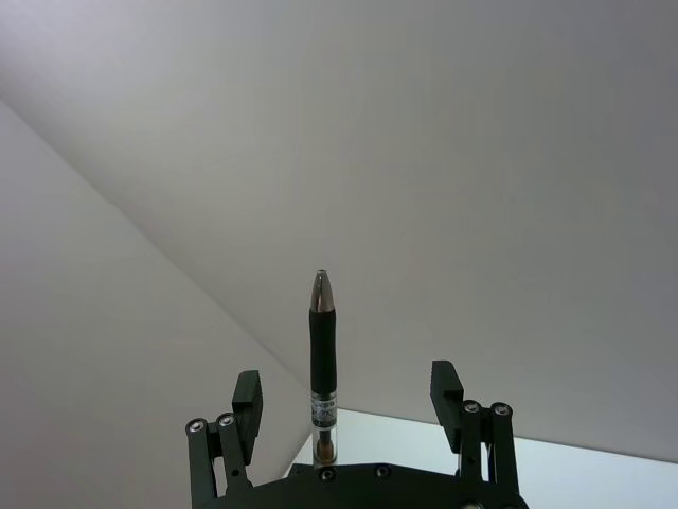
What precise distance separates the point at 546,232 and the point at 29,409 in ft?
2.49

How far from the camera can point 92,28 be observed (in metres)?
0.41

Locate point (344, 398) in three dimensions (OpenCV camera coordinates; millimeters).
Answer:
(19, 292, 849)

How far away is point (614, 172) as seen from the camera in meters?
0.23

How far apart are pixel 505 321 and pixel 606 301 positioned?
0.10 metres

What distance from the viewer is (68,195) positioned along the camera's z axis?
73.2 centimetres

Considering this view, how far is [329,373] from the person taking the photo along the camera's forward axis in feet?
0.60

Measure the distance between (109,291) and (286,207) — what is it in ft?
1.53

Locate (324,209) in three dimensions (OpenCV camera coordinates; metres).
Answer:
(-0.011, -0.046, 0.421)

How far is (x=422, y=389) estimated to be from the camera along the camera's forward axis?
610mm

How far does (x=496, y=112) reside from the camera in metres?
0.25

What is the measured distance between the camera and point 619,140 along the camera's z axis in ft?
0.72

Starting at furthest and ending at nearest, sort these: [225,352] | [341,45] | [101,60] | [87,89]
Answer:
[225,352] > [87,89] > [101,60] > [341,45]

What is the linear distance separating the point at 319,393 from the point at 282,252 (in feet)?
1.21

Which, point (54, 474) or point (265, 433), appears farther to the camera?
point (265, 433)

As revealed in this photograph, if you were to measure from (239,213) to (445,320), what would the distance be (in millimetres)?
280

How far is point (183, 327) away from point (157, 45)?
22.03 inches

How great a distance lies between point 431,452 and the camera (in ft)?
2.09

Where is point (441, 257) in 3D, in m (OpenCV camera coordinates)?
(0.094, 0.002, 0.372)

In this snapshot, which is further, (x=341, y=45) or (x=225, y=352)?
(x=225, y=352)

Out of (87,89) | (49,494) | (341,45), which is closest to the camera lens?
(341,45)

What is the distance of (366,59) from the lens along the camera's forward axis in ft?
0.89

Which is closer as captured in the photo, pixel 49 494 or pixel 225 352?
pixel 49 494
